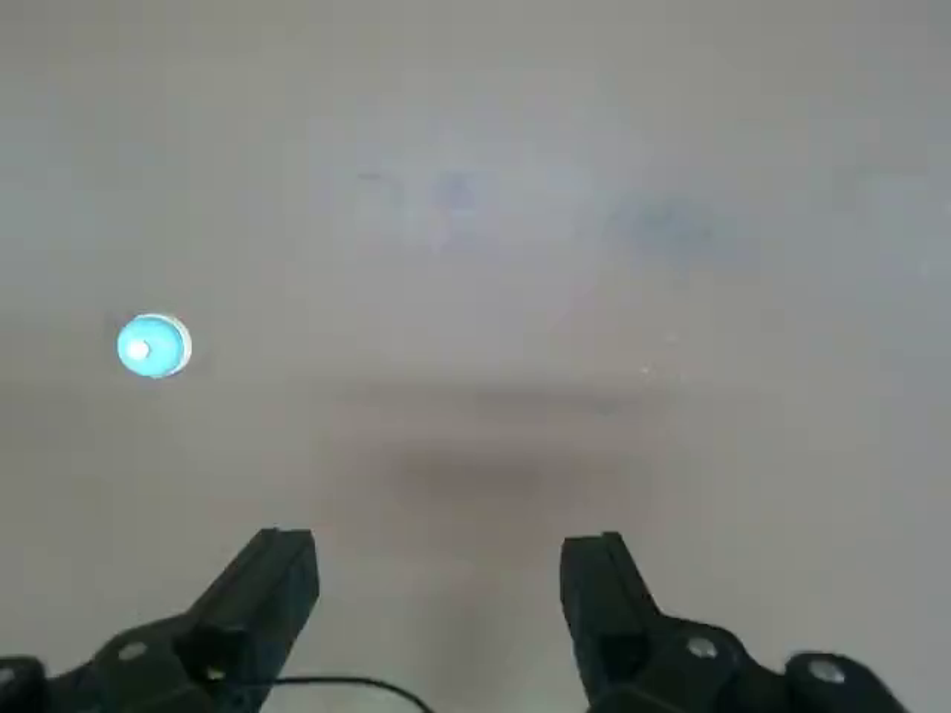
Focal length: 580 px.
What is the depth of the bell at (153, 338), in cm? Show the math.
Real size: about 6.2 cm
Edge pixels: (153, 314), (153, 378)
Apparent size = 378 - 314 = 64 px
Distance = focal length * real size / apparent size = 580 * 6.2 / 64 = 56.2 cm
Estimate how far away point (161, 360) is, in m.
0.549
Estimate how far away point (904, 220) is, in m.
0.561
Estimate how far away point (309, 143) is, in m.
0.547
